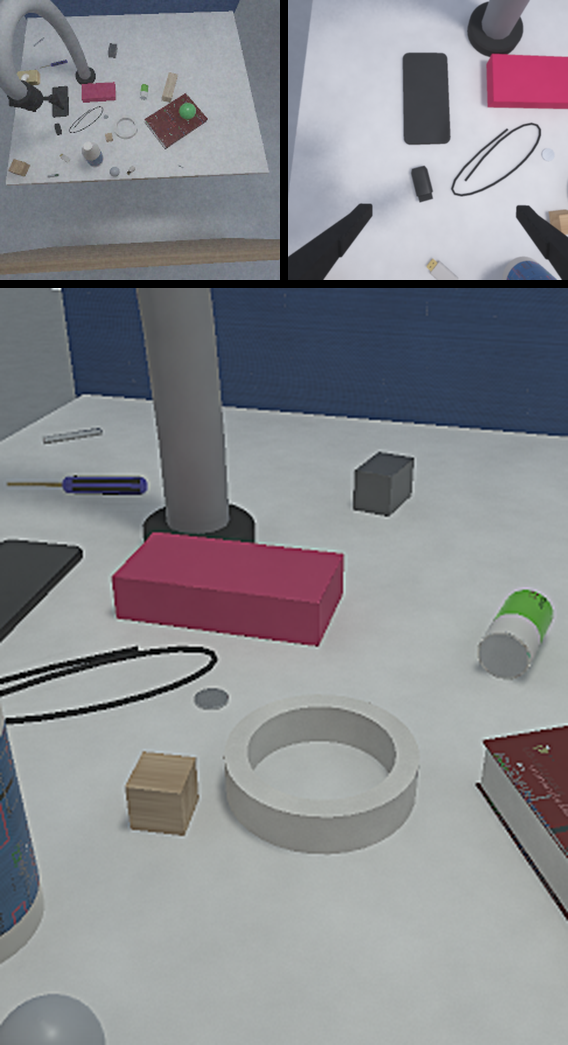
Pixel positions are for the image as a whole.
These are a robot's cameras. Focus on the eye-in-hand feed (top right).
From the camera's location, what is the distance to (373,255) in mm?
313

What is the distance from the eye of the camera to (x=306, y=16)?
3.449 feet

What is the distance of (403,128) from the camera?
0.336 m

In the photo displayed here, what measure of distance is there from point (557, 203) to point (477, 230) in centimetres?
13.3

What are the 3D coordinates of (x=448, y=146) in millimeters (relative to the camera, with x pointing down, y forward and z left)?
(11, 331, -32)

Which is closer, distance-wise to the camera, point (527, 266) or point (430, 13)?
point (527, 266)

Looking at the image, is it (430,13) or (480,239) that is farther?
(430,13)

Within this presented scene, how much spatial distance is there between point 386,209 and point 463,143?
0.498 ft

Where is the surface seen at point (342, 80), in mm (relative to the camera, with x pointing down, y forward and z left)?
(-92, 346, 133)

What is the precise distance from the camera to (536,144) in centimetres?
32.6

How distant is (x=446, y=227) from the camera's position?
1.038ft

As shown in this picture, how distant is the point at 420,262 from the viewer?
0.311 meters

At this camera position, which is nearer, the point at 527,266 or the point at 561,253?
the point at 561,253

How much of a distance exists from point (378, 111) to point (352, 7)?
0.592 feet

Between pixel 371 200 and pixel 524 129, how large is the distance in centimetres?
26.1

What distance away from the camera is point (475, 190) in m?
0.322

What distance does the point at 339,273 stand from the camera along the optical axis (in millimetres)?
311
